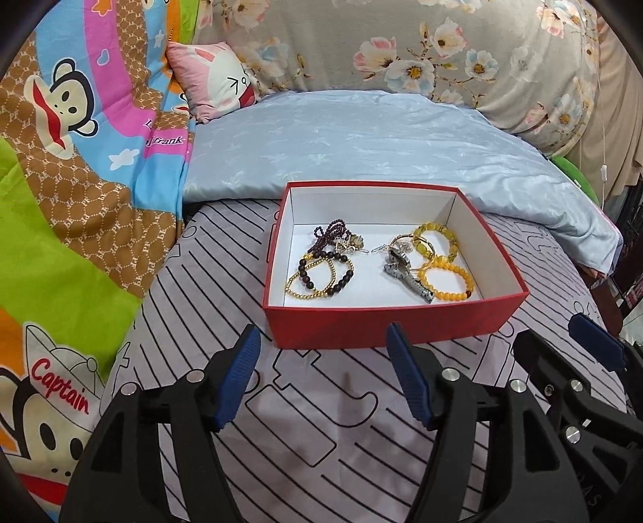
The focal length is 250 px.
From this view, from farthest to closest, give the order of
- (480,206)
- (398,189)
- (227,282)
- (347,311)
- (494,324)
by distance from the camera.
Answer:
(480,206), (398,189), (227,282), (494,324), (347,311)

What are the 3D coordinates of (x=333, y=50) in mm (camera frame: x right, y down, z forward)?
(48, -847, 722)

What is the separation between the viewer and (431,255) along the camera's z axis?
0.277 metres

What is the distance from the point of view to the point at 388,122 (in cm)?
60.8

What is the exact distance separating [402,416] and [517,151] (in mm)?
928

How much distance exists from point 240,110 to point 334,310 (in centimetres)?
85.5

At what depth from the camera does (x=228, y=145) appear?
18.33 inches

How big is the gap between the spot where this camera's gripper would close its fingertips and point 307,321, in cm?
4.0

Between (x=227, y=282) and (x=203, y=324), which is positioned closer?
(x=203, y=324)

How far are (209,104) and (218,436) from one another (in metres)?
0.865

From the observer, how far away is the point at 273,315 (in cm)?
16.5

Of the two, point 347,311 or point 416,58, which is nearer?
point 347,311

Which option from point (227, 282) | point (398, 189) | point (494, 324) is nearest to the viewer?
point (494, 324)

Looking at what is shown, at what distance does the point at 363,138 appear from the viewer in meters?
0.487

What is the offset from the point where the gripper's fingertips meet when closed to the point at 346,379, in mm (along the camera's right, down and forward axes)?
(21, 62, 55)

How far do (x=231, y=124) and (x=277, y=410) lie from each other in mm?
695

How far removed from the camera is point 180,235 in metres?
0.350

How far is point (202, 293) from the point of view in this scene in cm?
24.5

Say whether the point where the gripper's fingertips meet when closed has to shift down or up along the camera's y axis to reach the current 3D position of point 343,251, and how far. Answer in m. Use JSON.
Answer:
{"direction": "up", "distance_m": 0.046}

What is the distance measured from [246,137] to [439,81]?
35.03 inches

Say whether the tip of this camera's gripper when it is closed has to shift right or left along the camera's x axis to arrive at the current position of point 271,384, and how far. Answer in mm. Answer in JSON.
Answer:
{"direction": "left", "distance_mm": 41}

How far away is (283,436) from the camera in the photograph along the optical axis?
152mm

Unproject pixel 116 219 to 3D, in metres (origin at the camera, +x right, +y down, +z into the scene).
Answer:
(-0.311, -0.063, 0.276)

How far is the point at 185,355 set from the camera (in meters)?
0.193

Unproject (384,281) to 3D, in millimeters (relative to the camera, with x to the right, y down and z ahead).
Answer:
(67, 21, 259)

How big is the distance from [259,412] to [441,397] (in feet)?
0.504

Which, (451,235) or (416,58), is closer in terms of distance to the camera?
(451,235)
